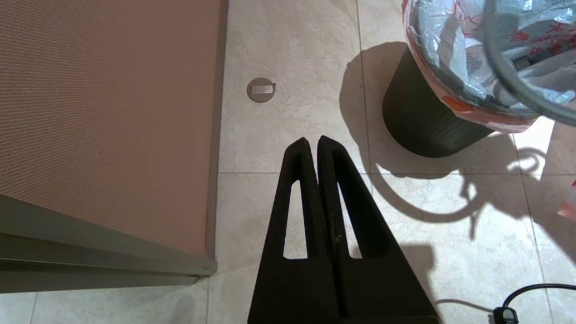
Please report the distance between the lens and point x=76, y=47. around 248 mm
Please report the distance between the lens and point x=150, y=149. around 369 mm
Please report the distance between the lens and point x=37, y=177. around 207 mm
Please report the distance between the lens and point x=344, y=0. around 908 mm
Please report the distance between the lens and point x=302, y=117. around 773 mm
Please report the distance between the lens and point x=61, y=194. around 229 mm
